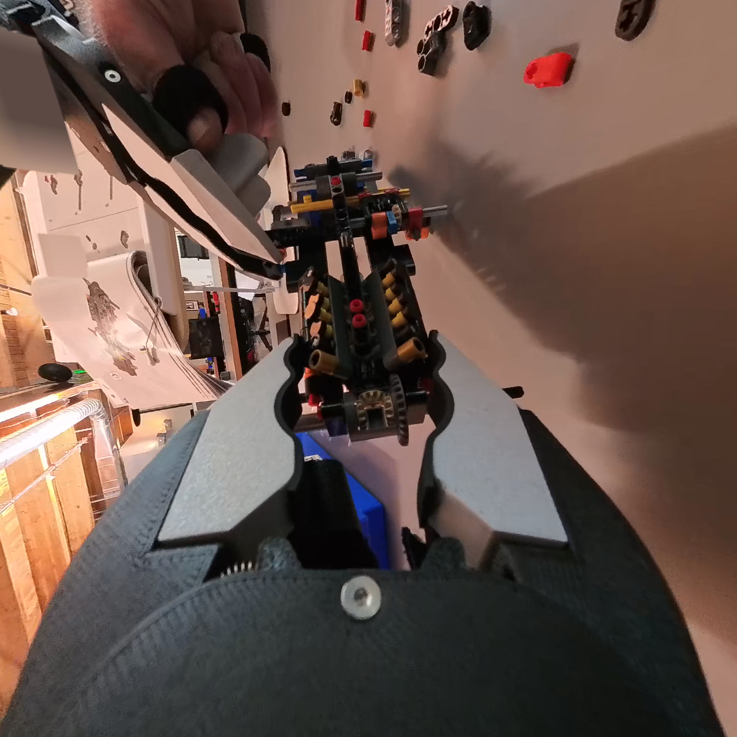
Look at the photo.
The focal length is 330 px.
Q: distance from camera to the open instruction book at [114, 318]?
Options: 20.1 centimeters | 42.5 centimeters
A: 42.5 centimeters
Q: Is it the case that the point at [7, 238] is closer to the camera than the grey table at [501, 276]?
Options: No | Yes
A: No
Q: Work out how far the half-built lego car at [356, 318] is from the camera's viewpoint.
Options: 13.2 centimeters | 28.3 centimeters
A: 13.2 centimeters
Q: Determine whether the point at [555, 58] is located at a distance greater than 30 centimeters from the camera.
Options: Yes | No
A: No
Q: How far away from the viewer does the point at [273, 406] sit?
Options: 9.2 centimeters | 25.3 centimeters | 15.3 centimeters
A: 9.2 centimeters
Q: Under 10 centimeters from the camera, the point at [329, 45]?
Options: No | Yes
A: No
